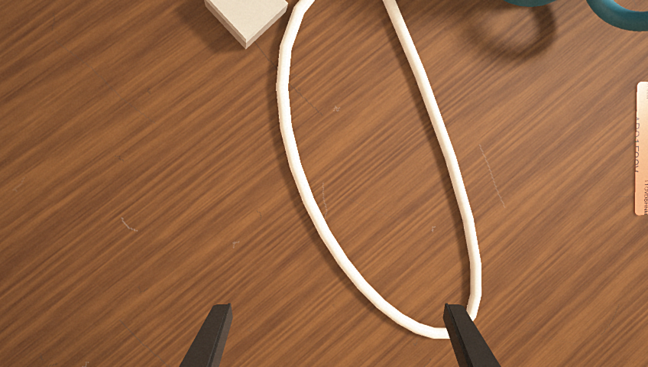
What advance is still needed to bring the fingertips level with the block at column 247, row 17? 115 mm
In this picture, the block at column 247, row 17 is left of the gripper or right? left
Robot: what's my move to the spot at column 223, row 28 in my own frame, on all axes? left 57 mm, up 72 mm and forward 126 mm
Sideways adjustment for the spot at column 450, row 287? right 71 mm
Sideways move to line up with the spot at column 439, row 17, please. right 60 mm
Is the spot at column 439, row 17 still farther away than 80 mm along the line the tool tip is pointing? yes
How far should I advance the hand so its fingertips are level with the spot at column 450, row 287? 97 mm
